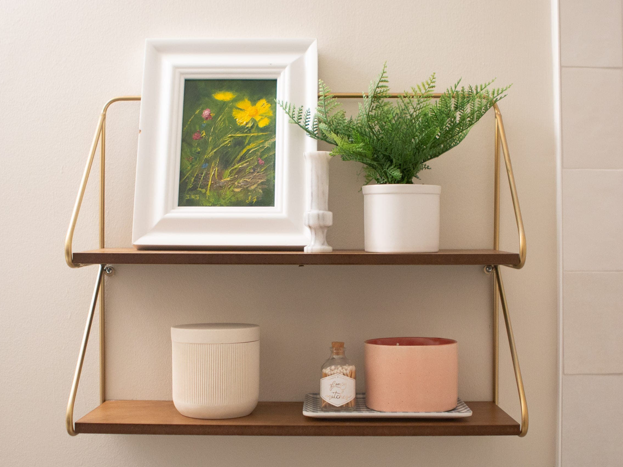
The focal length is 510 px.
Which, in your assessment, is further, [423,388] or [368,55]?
[368,55]

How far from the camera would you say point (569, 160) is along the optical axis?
0.84 metres

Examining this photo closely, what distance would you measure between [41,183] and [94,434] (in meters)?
0.43

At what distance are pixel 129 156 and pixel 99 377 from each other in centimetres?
38

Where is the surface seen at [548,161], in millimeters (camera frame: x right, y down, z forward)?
(395, -120, 853)

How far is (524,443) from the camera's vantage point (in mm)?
842

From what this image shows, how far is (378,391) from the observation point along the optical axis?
740 millimetres

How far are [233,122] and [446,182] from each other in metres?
0.37

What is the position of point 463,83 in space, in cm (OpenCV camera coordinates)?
(26, -25, 86)

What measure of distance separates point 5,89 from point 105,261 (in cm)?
41

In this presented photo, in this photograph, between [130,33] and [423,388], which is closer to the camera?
[423,388]

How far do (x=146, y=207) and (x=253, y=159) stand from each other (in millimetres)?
185

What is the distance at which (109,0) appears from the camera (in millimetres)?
870

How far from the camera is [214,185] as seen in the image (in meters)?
0.81

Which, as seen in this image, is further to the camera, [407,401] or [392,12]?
[392,12]

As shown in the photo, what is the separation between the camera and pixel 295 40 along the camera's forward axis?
0.82 metres

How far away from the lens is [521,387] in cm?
75

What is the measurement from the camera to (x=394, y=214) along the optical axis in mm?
725

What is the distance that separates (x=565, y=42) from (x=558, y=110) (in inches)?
4.4

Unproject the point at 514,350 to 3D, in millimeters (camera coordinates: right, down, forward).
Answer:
(305, 175, 767)

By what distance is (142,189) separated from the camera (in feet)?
2.61
